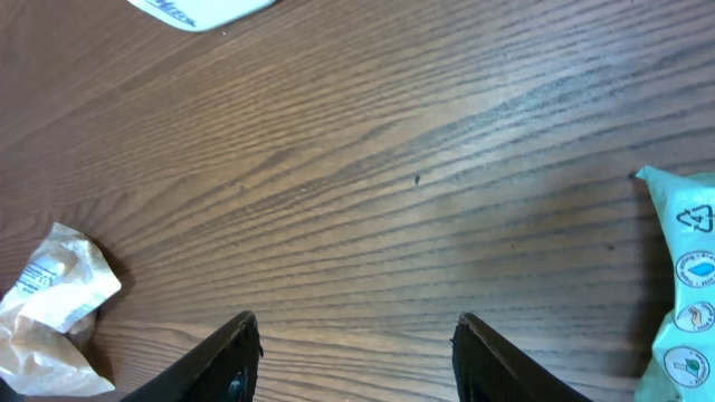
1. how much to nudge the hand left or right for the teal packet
4 inches right
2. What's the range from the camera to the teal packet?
5 inches
